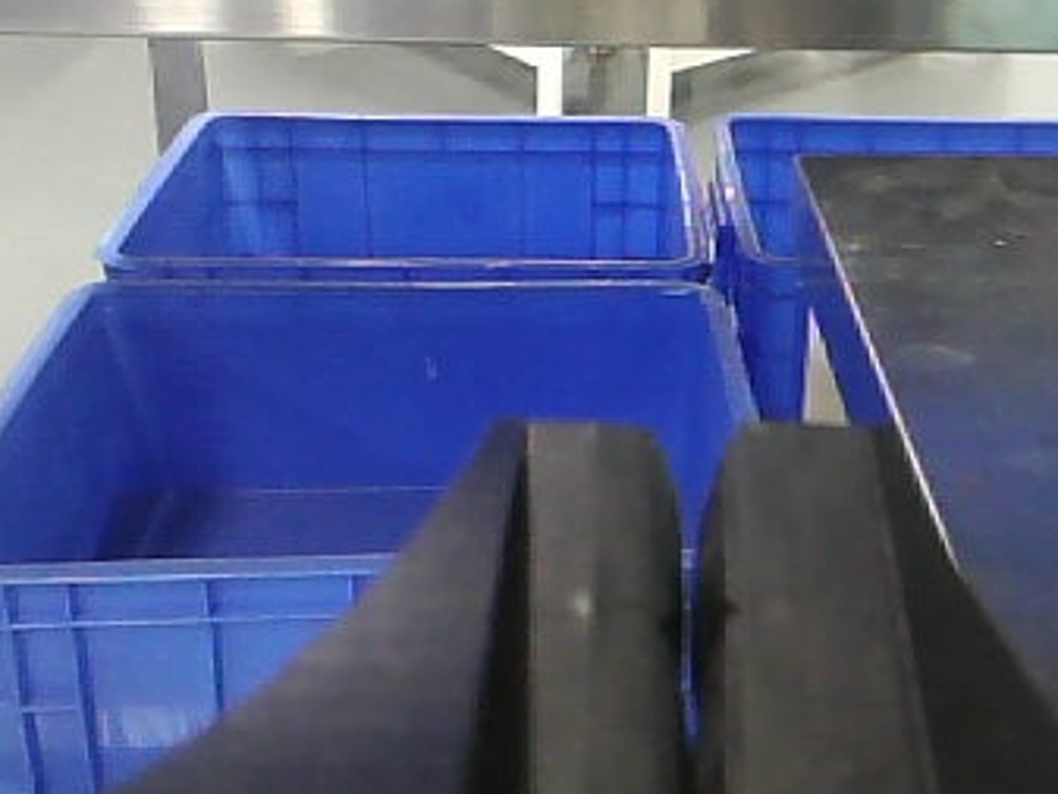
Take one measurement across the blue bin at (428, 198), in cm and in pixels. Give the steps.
Physical size: about 43.8 cm
Endpoints: (140, 195), (699, 202)
Apparent size = sqrt((699 - 140)^2 + (202 - 195)^2) = 559 px
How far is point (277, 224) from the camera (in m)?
1.365
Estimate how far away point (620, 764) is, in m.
0.087
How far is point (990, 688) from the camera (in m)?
0.087
